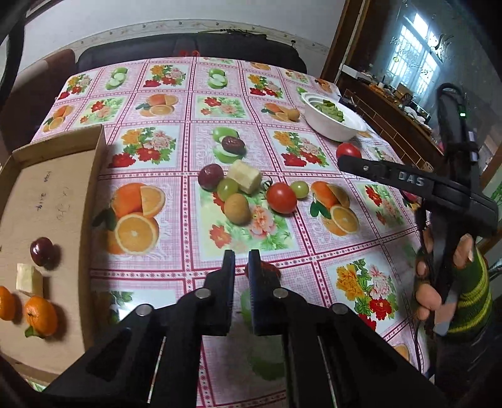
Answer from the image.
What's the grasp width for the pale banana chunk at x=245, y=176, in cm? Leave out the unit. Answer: 2.7
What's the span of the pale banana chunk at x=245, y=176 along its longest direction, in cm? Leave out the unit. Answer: 4.0
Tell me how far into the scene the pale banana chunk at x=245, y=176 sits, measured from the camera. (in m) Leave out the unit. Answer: 0.204
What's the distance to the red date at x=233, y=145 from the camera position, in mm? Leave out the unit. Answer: 252
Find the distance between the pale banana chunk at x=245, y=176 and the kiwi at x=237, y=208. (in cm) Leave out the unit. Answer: 4.0
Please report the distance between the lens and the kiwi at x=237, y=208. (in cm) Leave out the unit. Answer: 18.4
